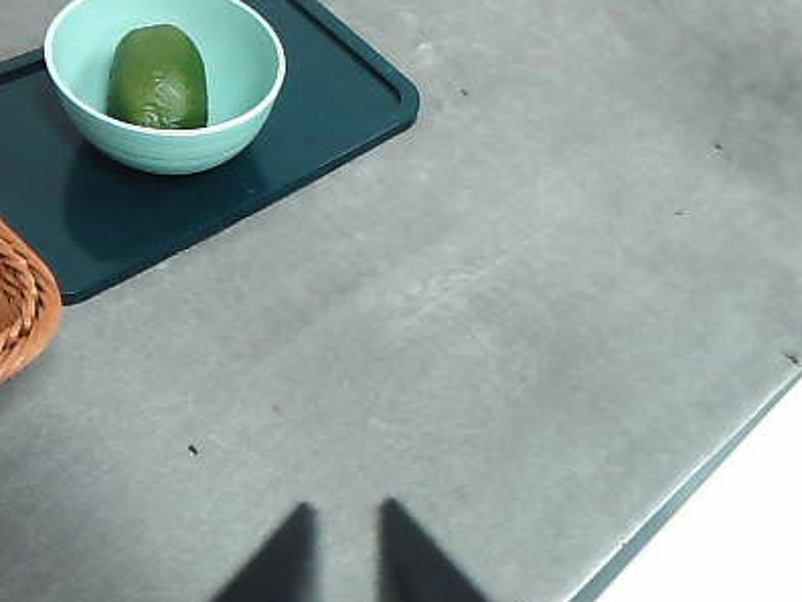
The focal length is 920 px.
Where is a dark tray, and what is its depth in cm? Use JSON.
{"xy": [102, 219], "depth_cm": 47.8}
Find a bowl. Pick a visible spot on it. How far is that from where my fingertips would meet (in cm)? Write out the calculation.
Where the fingertips would meet: pixel (356, 528), depth ~ 12.3 cm
Bowl: pixel (242, 51), depth ~ 51.5 cm
Ahead = object depth - fingertip depth = 51.5 - 12.3 = 39.2 cm
Right of the fingertips ~ -6.1 cm
Down from the fingertips ~ -17.3 cm
Distance = sqrt(ahead**2 + right**2 + down**2) = sqrt(39.2**2 + (-6.1)**2 + (-17.3)**2) = 43.3 cm
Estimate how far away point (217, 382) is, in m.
0.435
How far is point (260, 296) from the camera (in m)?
0.468
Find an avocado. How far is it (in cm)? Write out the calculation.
Pixel: (156, 78)
Edge pixels: (110, 77), (203, 77)
Size in the image = 203 - 110 = 93 px
True size ~ 4.9 cm
Distance = focal length * true size / size in the image = 920 * 4.9 / 93 = 48.5 cm
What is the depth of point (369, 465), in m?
0.421
